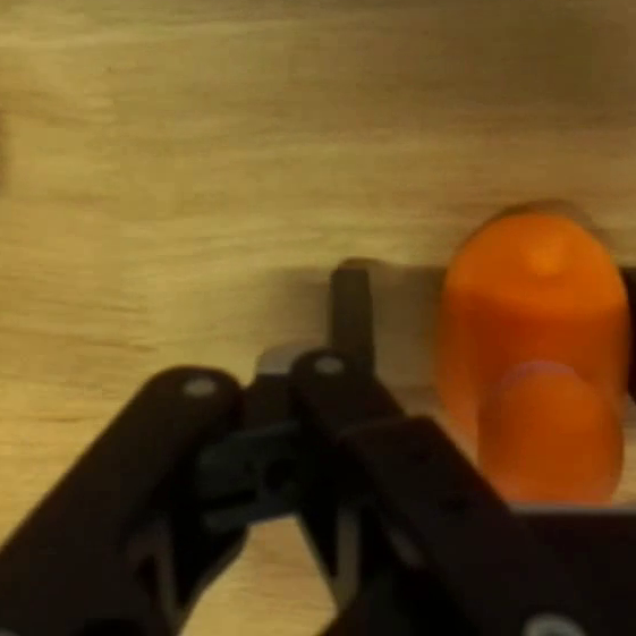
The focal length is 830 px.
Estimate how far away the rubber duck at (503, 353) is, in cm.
15.1
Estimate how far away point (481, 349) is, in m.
0.151
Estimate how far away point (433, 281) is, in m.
0.172
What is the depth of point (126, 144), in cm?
16.8
